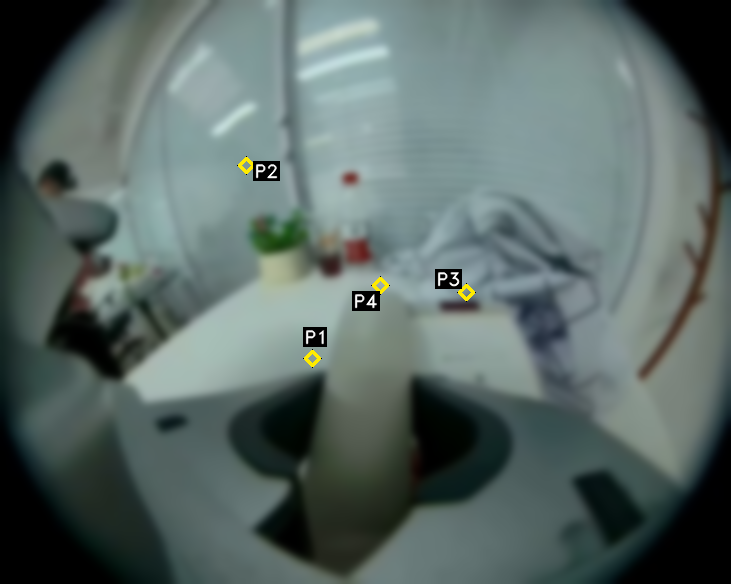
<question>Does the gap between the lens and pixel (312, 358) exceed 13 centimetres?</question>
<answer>Yep.</answer>
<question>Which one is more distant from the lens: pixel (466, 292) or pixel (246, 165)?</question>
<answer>pixel (246, 165)</answer>
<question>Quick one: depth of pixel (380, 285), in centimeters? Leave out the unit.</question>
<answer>35.2</answer>
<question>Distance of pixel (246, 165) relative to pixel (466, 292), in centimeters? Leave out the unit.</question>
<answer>70.8</answer>
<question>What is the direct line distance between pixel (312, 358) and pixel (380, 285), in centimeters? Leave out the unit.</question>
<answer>20.2</answer>
